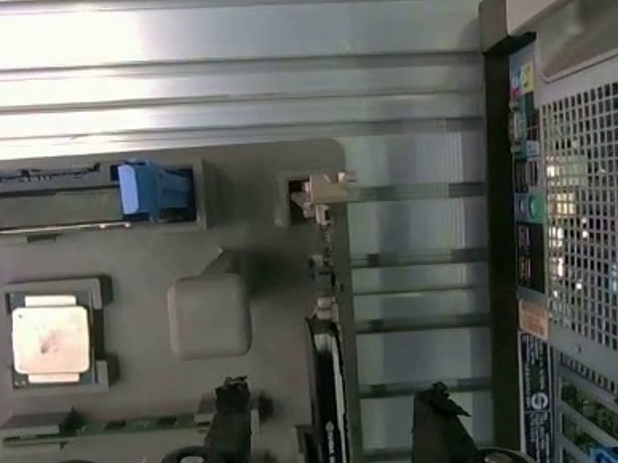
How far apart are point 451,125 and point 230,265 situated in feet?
0.552

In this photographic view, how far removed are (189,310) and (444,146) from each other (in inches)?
8.26

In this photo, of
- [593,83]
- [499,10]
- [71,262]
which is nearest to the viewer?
[593,83]

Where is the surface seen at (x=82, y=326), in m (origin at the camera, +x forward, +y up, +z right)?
(0.352, -0.053, -0.127)

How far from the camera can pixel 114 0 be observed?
14.45 inches

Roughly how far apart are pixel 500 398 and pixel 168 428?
193mm

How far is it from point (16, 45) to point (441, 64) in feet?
0.830

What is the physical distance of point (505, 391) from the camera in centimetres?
37.2

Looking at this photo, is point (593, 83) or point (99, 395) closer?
point (593, 83)

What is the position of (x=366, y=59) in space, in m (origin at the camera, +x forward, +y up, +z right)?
(0.374, 0.103, 0.034)

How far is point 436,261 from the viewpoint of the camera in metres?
0.382

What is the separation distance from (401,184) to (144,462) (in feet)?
0.733

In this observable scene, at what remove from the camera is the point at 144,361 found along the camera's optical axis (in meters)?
0.370

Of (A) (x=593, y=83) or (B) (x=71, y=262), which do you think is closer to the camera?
(A) (x=593, y=83)

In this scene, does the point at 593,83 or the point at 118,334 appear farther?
the point at 118,334

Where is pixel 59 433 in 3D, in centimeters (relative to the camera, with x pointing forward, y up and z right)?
(35.0, -11.2, -13.9)

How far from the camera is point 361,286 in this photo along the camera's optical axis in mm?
382

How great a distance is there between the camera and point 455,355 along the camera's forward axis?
0.386 meters

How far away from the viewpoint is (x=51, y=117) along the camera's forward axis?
1.209ft

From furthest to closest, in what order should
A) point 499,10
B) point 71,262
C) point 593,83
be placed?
point 71,262
point 499,10
point 593,83

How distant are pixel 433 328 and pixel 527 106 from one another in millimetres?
142

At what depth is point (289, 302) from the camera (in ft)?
1.226

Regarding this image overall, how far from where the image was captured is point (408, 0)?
37.2 centimetres
